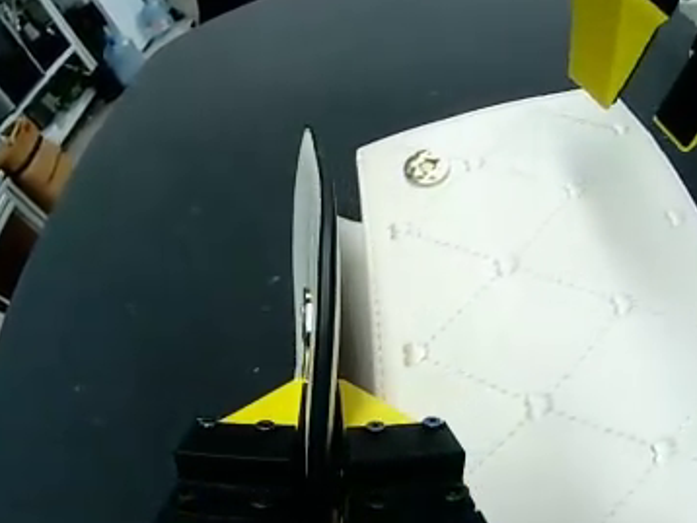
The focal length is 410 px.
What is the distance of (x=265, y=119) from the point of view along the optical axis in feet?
1.034

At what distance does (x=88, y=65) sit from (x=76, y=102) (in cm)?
34.3

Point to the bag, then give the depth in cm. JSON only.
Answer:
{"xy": [575, 364], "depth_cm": 13.9}

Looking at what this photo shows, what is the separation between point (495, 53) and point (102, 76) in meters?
3.595

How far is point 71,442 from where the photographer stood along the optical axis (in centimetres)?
19.8

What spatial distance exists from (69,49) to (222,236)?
142.99 inches

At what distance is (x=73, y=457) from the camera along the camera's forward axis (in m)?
0.191

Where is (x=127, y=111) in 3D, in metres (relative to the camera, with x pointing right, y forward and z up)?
(-0.284, 0.452, 0.192)

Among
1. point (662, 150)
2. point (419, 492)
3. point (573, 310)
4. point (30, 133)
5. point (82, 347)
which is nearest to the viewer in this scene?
point (419, 492)

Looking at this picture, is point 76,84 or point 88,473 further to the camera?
point 76,84

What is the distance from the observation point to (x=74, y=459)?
190 millimetres

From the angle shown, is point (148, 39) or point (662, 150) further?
point (148, 39)

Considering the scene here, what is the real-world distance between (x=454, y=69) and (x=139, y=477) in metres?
0.335

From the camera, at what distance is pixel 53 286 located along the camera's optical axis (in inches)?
11.62

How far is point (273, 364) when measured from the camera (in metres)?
0.191

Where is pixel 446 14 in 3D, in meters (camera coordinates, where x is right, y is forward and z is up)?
(0.096, 0.328, 0.229)

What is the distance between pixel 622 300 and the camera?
14.4cm

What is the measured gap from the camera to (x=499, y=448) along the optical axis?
13.2 cm

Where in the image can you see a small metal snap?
(429, 168)
